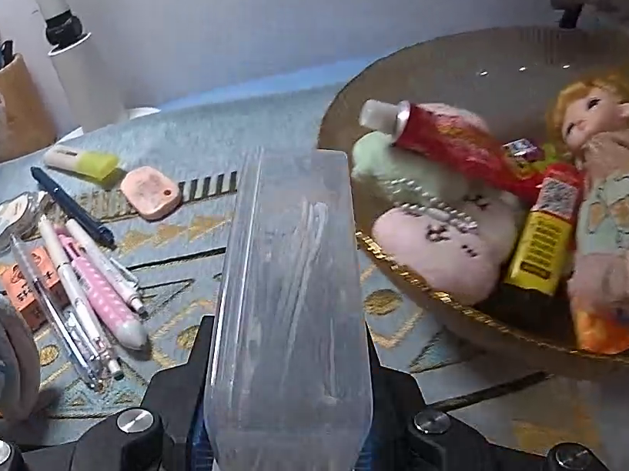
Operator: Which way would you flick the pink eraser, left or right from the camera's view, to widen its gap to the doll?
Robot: left
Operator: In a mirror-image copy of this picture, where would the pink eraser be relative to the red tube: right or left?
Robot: right
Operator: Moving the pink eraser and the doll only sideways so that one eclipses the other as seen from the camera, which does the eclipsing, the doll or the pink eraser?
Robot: the doll
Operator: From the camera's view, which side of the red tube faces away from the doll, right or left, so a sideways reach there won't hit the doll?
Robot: left
